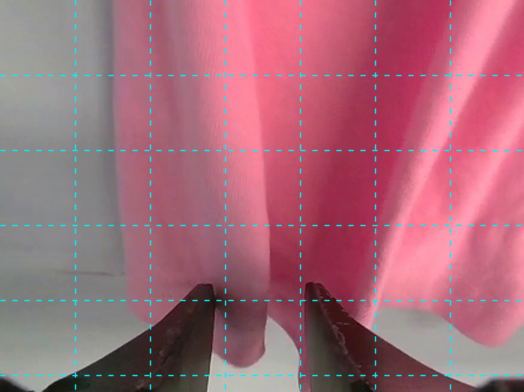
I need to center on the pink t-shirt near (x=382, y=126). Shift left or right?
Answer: Right
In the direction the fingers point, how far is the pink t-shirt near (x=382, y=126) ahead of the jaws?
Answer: About 1.2 inches
